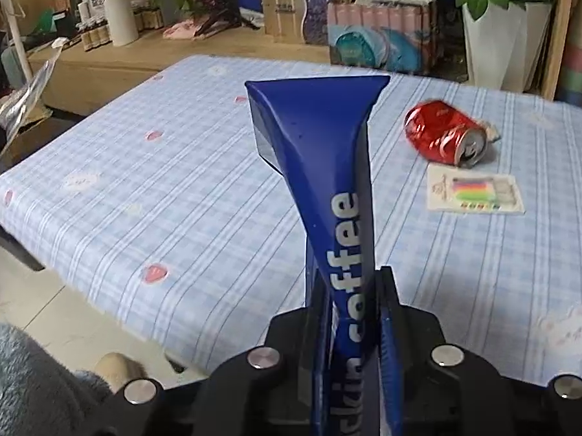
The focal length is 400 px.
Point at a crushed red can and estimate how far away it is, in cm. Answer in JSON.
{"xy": [439, 129], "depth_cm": 46.6}
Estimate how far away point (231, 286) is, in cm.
33.9
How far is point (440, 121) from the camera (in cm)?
48.3
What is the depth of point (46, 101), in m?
1.373
